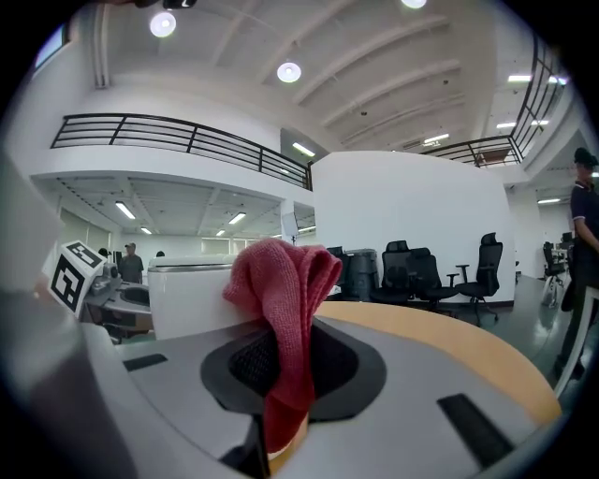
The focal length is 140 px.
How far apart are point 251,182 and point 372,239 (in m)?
2.693

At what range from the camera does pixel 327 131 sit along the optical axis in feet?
16.401

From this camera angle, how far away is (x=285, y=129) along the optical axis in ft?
12.664

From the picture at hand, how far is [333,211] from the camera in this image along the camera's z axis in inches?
132.02

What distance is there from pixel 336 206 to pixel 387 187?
1.242 metres

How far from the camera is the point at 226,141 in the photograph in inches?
95.17

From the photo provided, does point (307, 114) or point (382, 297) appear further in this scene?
point (307, 114)

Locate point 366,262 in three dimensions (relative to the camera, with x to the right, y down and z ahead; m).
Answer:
(1.101, 0.248, 2.078)

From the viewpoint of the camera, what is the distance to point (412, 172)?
2.042 metres

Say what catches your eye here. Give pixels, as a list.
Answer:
- kettle (192, 295)

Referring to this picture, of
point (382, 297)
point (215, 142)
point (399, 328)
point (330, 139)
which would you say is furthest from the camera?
point (330, 139)

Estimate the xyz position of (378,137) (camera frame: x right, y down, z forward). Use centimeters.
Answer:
(388.8, -517.2, 513.6)

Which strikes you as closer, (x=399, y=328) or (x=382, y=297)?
(x=399, y=328)

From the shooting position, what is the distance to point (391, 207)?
7.750 feet

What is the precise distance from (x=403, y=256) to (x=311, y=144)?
5.022 metres

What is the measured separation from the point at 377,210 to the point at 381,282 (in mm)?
1391

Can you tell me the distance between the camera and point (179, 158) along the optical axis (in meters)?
1.748

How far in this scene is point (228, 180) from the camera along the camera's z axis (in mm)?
2354
